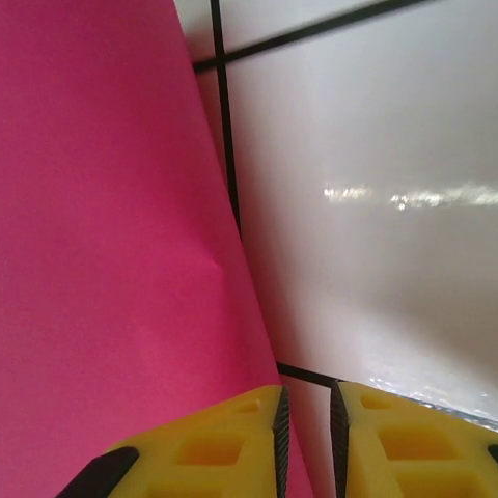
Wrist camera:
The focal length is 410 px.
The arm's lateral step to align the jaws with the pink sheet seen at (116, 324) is 4cm to the left.
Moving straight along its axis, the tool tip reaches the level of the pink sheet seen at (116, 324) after 1cm.
